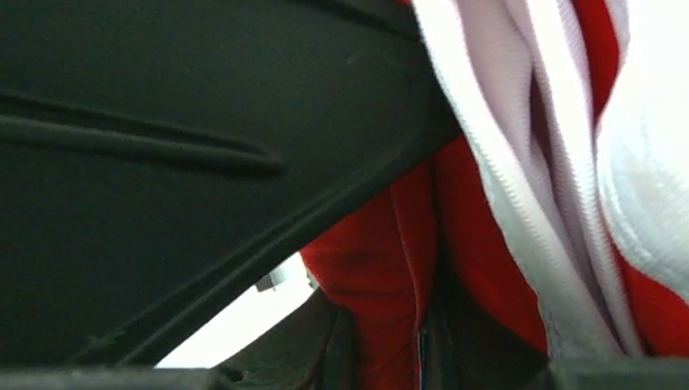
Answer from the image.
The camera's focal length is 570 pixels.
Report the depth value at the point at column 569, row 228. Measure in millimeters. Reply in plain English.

The camera is separated from the point at column 569, row 228 by 79 millimeters.

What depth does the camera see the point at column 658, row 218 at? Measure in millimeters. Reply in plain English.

The distance from the camera to the point at column 658, row 218 is 66 millimeters.

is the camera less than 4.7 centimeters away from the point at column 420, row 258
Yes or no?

No

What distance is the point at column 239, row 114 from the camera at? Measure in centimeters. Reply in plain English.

The point at column 239, row 114 lies at roughly 6.6 centimeters from the camera.

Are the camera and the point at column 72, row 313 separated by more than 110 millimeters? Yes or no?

No

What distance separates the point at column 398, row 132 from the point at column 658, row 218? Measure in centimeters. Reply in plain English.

Taking depth into account, the point at column 398, row 132 and the point at column 658, row 218 are 3.5 centimeters apart.

